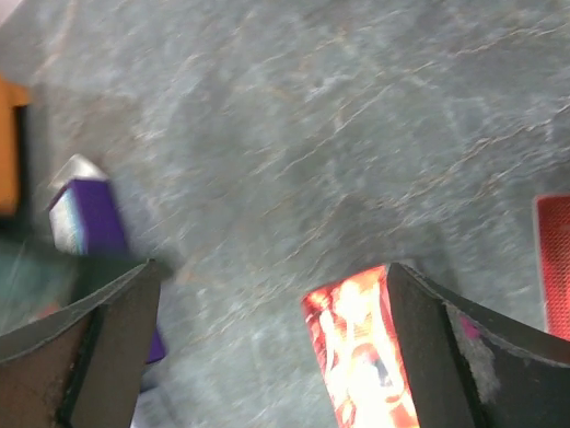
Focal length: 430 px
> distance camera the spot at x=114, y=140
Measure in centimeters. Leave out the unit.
42.1
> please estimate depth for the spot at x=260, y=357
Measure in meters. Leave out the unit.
0.301
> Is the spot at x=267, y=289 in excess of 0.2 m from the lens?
Yep.
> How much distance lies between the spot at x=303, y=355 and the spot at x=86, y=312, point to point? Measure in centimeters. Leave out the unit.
20.4
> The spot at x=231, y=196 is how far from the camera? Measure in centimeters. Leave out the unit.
32.4
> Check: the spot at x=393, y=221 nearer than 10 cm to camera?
Nope.
